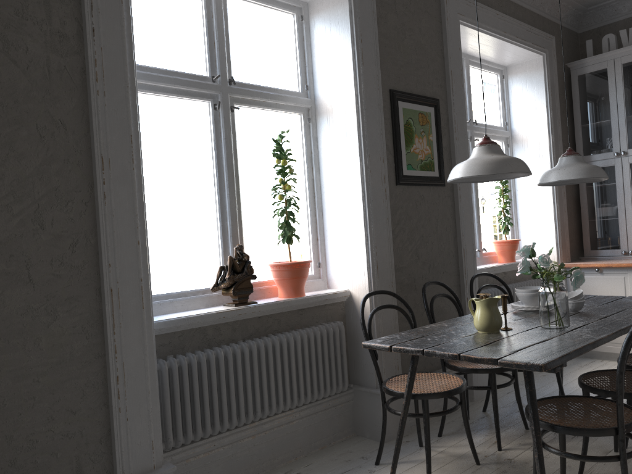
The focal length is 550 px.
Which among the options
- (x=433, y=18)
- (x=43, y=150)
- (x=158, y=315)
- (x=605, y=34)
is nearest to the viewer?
(x=43, y=150)

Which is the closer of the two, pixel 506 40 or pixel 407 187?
pixel 407 187

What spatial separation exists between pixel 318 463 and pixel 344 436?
369 millimetres

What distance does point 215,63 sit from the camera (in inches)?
121

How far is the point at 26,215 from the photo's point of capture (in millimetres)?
2038

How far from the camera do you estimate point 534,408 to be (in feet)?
6.98

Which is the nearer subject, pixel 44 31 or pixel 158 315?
pixel 44 31

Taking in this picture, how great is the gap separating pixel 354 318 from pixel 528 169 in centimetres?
146

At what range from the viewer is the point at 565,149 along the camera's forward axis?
17.2 ft

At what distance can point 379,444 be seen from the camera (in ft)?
9.61

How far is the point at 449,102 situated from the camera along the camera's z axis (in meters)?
3.93

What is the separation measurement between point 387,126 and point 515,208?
2313 millimetres

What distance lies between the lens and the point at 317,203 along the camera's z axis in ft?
11.6

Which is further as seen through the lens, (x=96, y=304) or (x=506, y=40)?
(x=506, y=40)

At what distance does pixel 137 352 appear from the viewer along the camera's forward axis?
2271 millimetres

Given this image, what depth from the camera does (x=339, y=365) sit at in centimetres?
324

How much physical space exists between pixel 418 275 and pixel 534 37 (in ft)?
8.79

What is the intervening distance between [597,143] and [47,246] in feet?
15.6

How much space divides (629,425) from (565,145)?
3704 millimetres

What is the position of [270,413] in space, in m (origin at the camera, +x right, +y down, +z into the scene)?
(-0.37, 0.94, 2.91)

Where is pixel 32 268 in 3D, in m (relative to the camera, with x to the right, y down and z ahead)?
(-1.15, 0.12, 2.04)

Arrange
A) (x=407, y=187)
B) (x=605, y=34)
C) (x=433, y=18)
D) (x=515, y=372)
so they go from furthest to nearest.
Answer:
(x=605, y=34), (x=433, y=18), (x=407, y=187), (x=515, y=372)

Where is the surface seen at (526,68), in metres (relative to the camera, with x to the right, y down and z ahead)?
(1.76, -1.58, 5.13)
